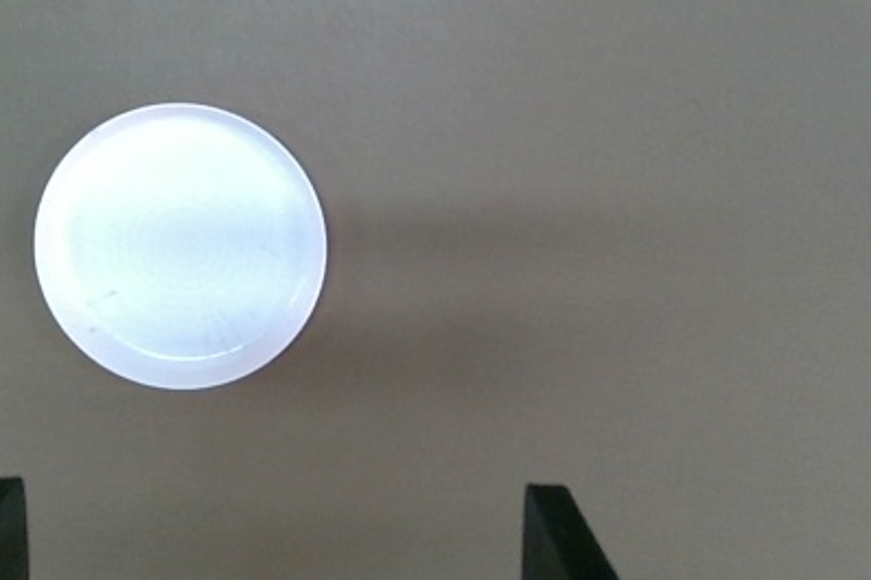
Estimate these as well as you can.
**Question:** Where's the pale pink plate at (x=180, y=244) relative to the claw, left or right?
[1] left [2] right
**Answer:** [1] left

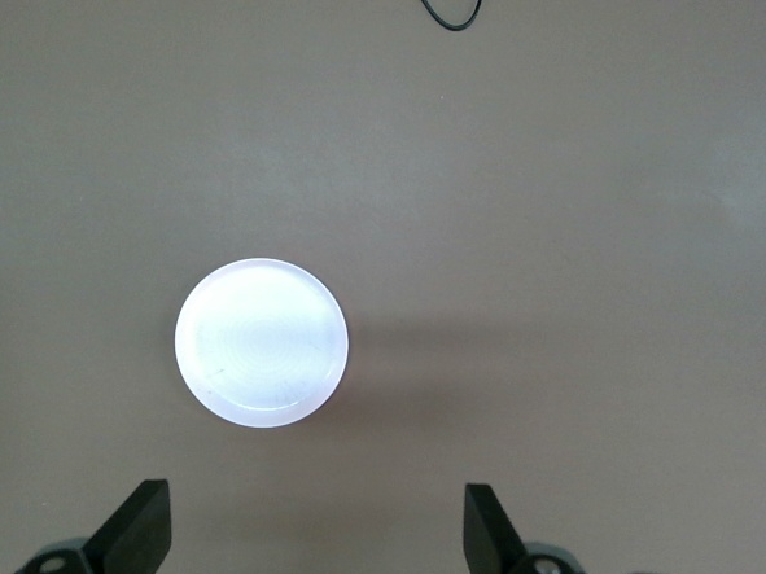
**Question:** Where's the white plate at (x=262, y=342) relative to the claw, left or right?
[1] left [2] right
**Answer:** [1] left

